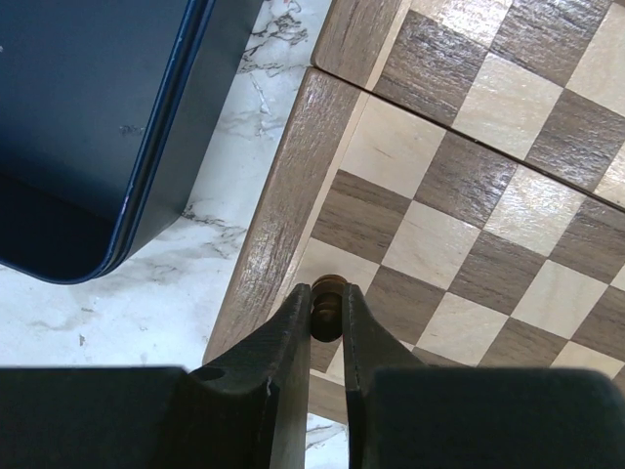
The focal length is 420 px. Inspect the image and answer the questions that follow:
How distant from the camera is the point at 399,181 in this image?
15.8 cm

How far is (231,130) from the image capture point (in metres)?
0.18

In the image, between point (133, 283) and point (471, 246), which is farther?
point (133, 283)

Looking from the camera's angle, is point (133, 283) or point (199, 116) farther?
point (133, 283)

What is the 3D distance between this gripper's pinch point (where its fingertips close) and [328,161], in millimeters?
48

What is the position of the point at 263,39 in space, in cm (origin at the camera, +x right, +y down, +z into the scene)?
(-1.9, -7.7, 17.0)

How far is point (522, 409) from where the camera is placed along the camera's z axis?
30mm

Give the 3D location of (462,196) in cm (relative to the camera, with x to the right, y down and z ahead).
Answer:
(5.8, -1.4, 15.8)

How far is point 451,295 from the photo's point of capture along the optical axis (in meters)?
0.17

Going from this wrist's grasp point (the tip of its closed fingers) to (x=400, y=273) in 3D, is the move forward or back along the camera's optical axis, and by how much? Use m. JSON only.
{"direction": "forward", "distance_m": 0.022}

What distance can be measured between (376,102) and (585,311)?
0.12 m

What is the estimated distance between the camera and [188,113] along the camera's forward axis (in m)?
0.14

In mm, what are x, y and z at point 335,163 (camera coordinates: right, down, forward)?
(9, -26, 158)

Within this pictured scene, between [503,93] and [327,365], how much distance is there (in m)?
0.13

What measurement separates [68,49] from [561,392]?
20.6 centimetres

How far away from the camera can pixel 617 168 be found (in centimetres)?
14.9

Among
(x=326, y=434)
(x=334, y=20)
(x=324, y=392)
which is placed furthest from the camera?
(x=326, y=434)

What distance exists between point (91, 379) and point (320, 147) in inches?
5.17

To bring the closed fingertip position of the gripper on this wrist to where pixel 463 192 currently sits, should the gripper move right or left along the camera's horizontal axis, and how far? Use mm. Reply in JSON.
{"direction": "right", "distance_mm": 52}

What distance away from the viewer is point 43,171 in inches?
7.70

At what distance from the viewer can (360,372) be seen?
0.07 metres

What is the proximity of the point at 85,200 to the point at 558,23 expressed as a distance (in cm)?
20.2

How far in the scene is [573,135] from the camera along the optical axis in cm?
14.6

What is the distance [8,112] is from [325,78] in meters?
0.14

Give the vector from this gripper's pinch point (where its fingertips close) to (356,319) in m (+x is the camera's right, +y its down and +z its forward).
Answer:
(0.006, 0.001, -0.043)

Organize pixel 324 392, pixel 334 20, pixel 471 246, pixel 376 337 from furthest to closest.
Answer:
pixel 324 392, pixel 471 246, pixel 334 20, pixel 376 337
